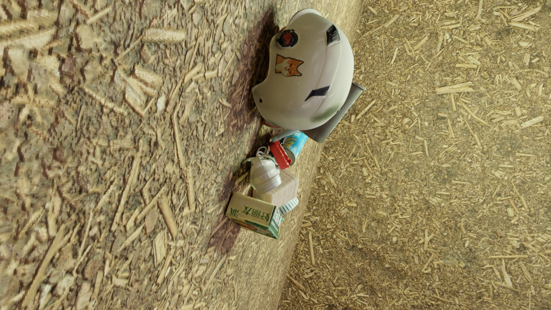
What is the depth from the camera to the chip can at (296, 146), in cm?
139.8
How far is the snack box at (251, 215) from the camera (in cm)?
103.7
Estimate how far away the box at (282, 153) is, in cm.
109.7
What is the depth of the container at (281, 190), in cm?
116.3
